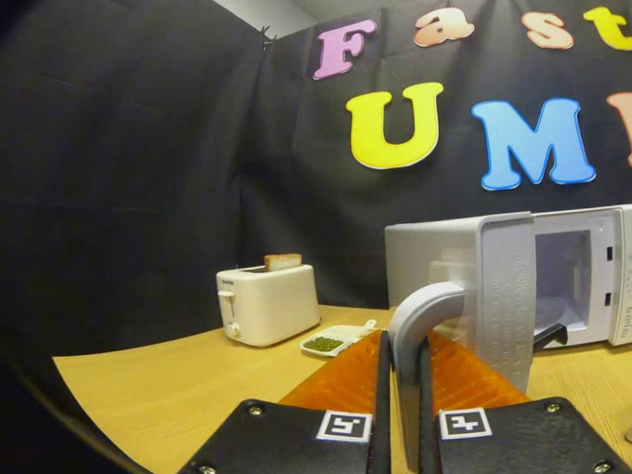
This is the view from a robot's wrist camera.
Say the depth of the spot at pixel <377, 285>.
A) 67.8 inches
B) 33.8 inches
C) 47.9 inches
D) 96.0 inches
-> B
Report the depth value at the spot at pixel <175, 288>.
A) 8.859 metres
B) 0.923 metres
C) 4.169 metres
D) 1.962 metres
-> B
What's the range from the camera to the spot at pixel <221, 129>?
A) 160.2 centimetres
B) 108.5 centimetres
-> B
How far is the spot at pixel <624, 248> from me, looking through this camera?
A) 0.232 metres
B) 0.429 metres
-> A
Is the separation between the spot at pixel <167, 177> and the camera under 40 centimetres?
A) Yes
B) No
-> B
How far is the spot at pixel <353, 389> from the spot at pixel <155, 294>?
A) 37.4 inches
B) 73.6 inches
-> A
